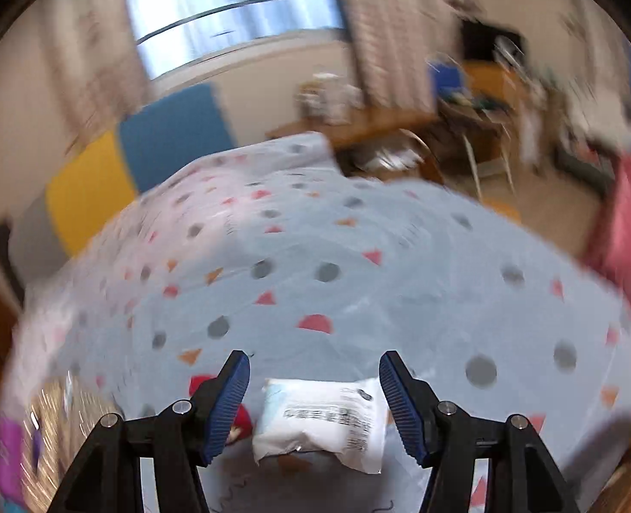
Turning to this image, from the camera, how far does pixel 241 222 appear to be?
1.427ft

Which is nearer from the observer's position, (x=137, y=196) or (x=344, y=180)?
(x=344, y=180)

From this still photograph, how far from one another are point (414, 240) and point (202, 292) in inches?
12.21

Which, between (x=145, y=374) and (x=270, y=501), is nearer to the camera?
(x=270, y=501)

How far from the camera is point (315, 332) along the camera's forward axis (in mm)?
268

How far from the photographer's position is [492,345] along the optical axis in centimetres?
20.0

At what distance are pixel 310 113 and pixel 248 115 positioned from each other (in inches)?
11.61

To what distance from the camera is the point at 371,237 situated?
36.9 centimetres

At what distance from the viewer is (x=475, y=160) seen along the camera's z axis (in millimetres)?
1404

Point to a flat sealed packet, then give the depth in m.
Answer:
[320,418], 0.165 m

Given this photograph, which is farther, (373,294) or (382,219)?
(382,219)

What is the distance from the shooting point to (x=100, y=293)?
483 millimetres

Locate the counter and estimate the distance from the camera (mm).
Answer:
(363,285), 303 mm

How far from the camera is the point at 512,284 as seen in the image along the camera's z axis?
0.245 metres

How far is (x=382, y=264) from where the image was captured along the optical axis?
323mm

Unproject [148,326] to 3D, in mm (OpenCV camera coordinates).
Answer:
(-258, 101, 337)

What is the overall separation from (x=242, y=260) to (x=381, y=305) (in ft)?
0.715

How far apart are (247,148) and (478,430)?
0.751 metres

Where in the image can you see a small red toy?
(238,418)

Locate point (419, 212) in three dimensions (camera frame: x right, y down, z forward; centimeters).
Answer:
(16.2, -7.2, 39.1)
